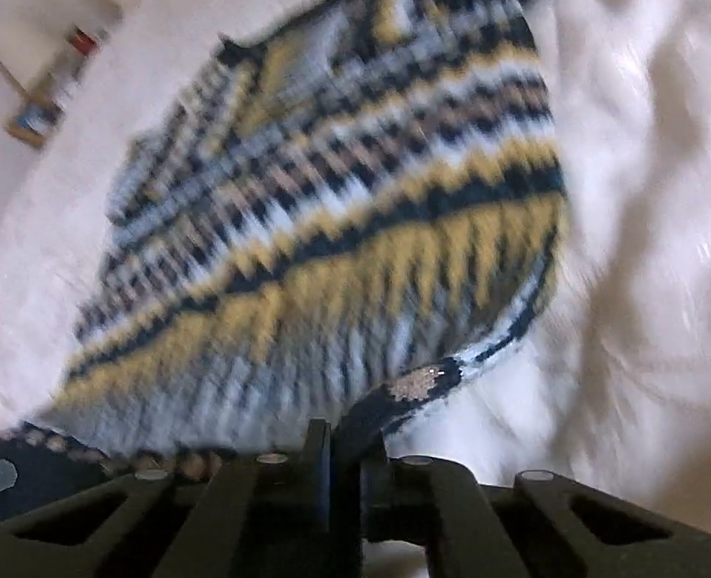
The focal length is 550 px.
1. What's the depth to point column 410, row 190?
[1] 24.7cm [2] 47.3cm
[1]
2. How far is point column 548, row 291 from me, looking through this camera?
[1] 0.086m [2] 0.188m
[2]
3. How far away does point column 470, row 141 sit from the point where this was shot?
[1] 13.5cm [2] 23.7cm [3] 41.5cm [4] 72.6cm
[2]
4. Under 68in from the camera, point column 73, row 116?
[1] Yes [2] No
[1]
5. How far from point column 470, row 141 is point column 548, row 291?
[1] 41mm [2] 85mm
[2]
